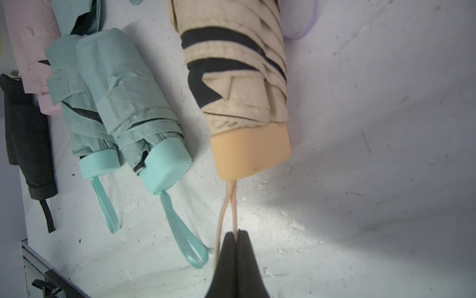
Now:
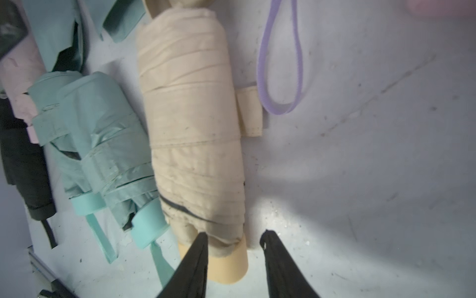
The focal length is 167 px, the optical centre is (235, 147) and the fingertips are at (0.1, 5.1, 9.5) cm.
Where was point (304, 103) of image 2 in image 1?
[317, 26]
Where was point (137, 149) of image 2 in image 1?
[151, 93]
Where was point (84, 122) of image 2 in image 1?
[102, 67]
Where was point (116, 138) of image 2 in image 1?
[132, 82]
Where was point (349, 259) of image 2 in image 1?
[363, 173]
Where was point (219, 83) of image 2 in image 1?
out of view
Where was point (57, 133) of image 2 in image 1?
[71, 91]
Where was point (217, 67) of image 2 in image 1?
out of view
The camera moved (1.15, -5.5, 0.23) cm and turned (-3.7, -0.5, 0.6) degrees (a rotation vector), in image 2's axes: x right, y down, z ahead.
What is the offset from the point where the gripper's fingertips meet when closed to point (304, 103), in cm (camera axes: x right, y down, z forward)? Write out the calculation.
In image 1: (317, 26)
Lens distortion: small
Without the rotation = (317, 26) rotated by (3.7, 0.5, -0.6) degrees = (322, 7)
Parallax in y = 7 - 103 = -96 px
Pixels from centre = 7 - 147 = -140 px
Depth = (focal length · move down - pixels from centre · move ahead) / parallax = (167 · (-5.5) - (-140) · 0.23) / (-96) = (-918.5 - (-32.2)) / (-96) = -886.3 / (-96) = 9.2 cm
Right of the camera ≈ 3.8 cm
Down from the camera ≈ -2.2 cm
From the fingertips = (right, down, depth) - fingertips = (3.8, -2.2, 9.2) - (0.1, 5.1, 9.5) = (3.7, -7.3, -0.3) cm
Between the fingers? no
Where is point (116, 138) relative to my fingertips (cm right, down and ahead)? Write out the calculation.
In image 1: (132, 82)
Lens distortion: small
Without the rotation = (132, 82) rotated by (3.7, 0.5, -0.6) degrees = (130, 71)
Parallax in y = 71 - 138 = -67 px
Pixels from centre = 71 - 147 = -76 px
Depth = (focal length · move down - pixels from centre · move ahead) / parallax = (167 · (-5.5) - (-76) · 0.23) / (-67) = (-918.5 - (-17.48)) / (-67) = -901.02 / (-67) = 13.4 cm
Right of the camera = (x - centre x) · depth / focal length = (116 - 235) · 13.4 / 167 = -9.5 cm
Down from the camera = (y - centre y) · depth / focal length = (138 - 147) · 13.4 / 167 = -0.7 cm
From the fingertips = (right, down, depth) - fingertips = (-9.5, -0.7, 13.4) - (0.1, 5.1, 9.5) = (-9.6, -5.8, 3.9) cm
Between the fingers? no
